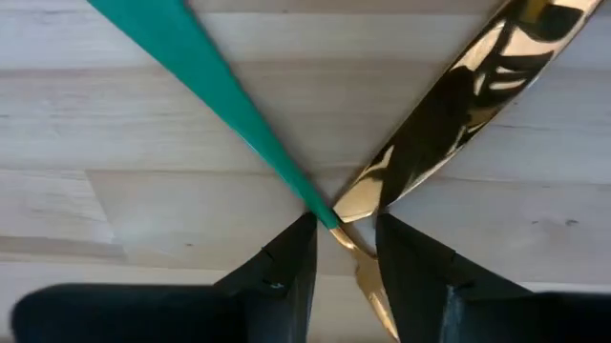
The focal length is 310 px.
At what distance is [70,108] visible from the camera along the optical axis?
0.087 metres

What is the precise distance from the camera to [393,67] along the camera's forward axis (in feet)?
0.251

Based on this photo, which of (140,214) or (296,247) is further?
(140,214)

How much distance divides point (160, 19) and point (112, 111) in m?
0.031

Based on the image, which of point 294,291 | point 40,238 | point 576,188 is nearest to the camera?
point 294,291

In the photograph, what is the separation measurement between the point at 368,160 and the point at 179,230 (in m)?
0.072

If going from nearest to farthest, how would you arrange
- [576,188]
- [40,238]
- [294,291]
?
1. [294,291]
2. [576,188]
3. [40,238]

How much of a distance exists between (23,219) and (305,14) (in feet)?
0.407

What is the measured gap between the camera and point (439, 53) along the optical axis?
7.4cm

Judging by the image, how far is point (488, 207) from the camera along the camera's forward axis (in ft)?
0.322

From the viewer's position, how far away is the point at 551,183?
0.302ft

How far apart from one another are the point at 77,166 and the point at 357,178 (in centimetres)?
8.9

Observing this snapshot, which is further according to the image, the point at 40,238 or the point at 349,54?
the point at 40,238

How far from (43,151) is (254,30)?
0.078 m

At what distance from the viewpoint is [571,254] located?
0.107 m

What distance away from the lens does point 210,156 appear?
0.093 meters

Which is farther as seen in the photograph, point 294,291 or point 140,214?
point 140,214

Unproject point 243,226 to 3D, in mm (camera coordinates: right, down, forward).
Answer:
(-22, 18, 108)

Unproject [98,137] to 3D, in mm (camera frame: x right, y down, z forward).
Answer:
(-63, -11, 92)

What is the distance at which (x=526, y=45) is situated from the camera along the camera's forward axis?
0.071 meters

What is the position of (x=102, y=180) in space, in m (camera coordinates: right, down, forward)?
(-0.068, 0.002, 0.101)

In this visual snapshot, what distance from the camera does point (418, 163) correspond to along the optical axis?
90mm

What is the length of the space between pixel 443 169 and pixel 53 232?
14.0cm
